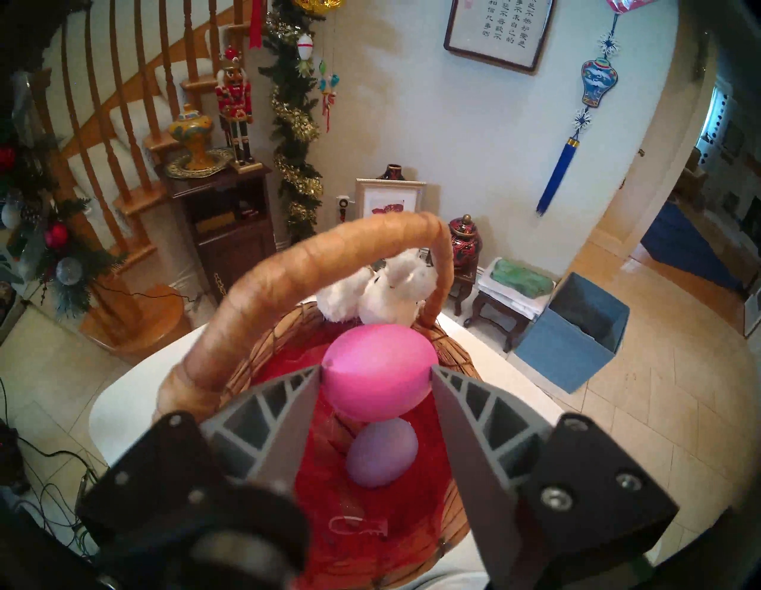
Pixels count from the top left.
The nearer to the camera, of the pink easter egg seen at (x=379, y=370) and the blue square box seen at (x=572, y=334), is the pink easter egg.
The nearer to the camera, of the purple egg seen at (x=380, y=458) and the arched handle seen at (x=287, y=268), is the arched handle.
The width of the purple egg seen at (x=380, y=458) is 5 cm.
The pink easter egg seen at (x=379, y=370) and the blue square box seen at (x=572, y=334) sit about 126 cm from each other.
